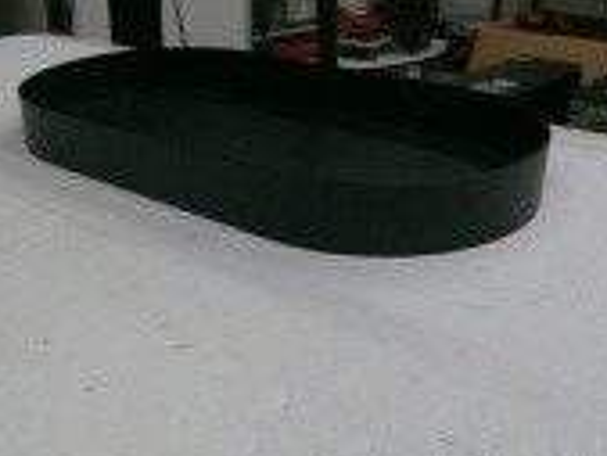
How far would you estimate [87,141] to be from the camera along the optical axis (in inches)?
14.26

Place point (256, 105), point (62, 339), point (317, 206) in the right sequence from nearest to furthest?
1. point (62, 339)
2. point (317, 206)
3. point (256, 105)

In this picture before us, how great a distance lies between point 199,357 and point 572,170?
22.4 centimetres

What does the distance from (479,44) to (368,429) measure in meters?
2.578

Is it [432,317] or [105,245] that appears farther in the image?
[105,245]

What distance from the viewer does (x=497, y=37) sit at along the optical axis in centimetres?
259.7

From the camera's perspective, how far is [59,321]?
252 mm

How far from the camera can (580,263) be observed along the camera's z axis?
29.4 cm

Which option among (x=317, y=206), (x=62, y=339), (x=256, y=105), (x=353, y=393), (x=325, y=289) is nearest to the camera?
(x=353, y=393)

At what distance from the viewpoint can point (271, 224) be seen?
0.308 meters

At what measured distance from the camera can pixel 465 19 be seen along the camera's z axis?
130.30 inches

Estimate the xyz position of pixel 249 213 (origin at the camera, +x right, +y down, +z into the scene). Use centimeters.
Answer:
(-2.2, -0.6, 31.2)

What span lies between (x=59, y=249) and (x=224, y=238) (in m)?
0.065

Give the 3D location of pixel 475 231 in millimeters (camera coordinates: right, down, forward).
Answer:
(64, 1, 301)

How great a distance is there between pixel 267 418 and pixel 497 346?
78 mm

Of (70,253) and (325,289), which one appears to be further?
(70,253)

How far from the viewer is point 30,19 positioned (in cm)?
185.8

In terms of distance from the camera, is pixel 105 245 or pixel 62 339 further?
pixel 105 245

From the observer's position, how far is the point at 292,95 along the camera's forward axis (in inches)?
18.42

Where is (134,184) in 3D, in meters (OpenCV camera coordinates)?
(-0.077, -0.020, 0.350)

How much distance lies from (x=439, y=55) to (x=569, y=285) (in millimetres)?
2599

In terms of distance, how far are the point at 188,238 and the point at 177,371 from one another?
9.1cm

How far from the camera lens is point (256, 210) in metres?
0.309
